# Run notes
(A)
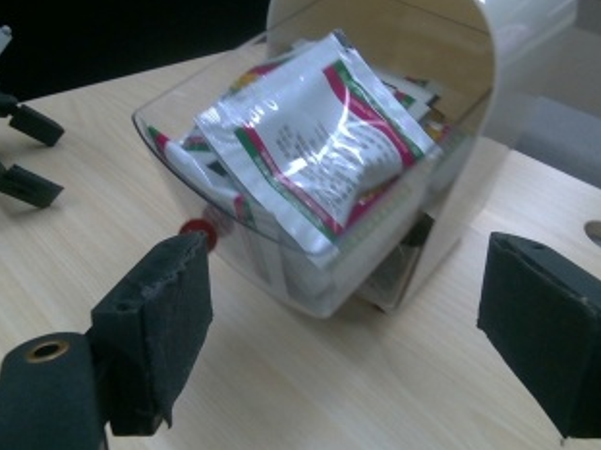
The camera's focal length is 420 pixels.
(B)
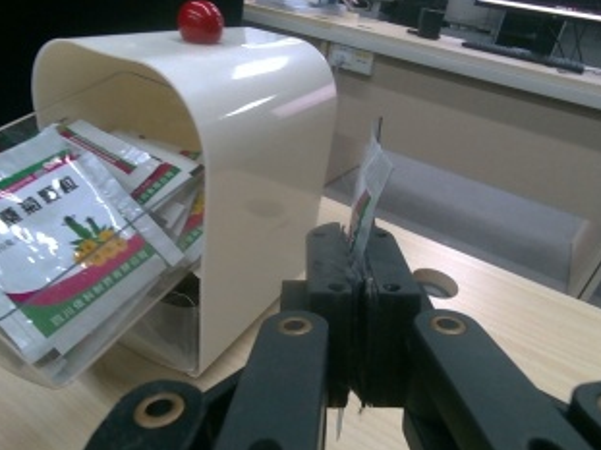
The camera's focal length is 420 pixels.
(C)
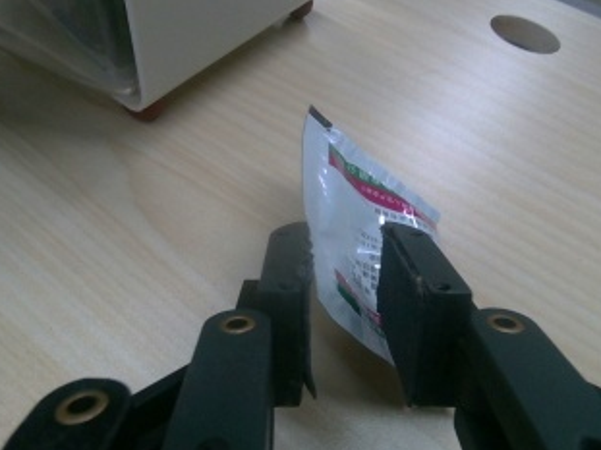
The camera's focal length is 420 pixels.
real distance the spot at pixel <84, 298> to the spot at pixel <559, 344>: 15.8 cm
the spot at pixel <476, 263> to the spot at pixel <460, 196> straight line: 3.4 cm
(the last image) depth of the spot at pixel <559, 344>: 14.4 cm
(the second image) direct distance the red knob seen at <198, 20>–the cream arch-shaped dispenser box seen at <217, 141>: 8.3 cm
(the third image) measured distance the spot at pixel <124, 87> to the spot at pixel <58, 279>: 6.9 cm
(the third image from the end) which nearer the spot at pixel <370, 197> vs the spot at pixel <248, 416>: the spot at pixel <370, 197>
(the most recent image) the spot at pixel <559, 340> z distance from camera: 14.5 cm
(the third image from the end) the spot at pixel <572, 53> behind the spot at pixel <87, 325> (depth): 105.5 cm
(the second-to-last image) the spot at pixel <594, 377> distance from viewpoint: 35.1 cm
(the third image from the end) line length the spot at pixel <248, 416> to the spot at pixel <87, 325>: 12.0 cm
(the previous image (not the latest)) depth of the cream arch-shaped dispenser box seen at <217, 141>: 20.3 cm
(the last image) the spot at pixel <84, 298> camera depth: 12.9 cm
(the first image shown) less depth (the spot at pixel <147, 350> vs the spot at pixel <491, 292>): the spot at pixel <147, 350>
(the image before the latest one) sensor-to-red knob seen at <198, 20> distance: 23.6 cm
